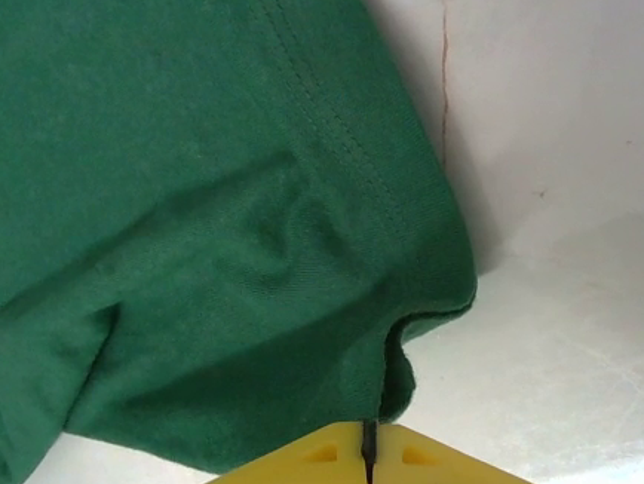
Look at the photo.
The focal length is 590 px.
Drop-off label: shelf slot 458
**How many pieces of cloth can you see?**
There is one piece of cloth in view.

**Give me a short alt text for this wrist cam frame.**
A piece of stitched fabric lies rumpled on a pale surface, with the gripper at its lower edge.

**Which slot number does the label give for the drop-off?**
Slot 458

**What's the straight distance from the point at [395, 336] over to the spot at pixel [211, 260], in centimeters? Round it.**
6

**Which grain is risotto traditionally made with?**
Short-grain rice, such as arborio

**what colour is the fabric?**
Dark green

